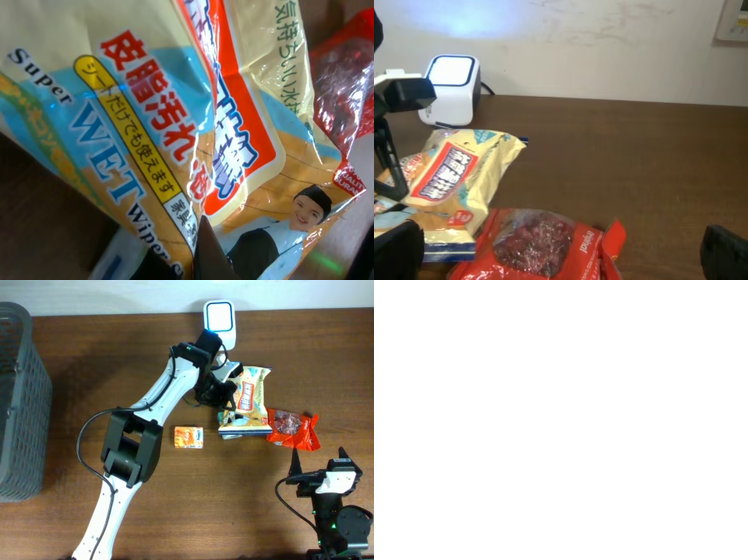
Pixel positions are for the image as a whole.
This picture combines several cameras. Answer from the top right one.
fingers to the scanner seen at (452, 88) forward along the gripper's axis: 38.8 cm.
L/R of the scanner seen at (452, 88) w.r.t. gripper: Left.
